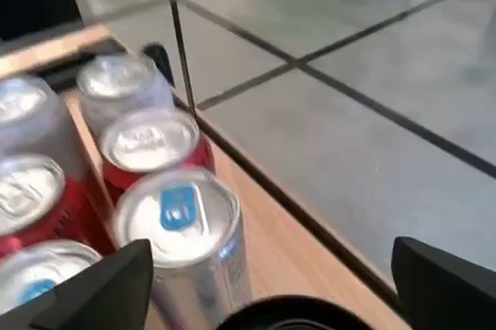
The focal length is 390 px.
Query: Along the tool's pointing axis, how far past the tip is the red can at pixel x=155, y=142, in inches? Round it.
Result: 4
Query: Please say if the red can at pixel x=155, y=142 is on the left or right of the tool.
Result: left
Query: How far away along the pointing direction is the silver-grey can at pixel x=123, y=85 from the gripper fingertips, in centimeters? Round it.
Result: 17
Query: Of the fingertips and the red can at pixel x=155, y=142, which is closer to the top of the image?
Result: the red can at pixel x=155, y=142
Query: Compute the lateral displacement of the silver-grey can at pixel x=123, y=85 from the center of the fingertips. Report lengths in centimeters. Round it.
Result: 8 to the left
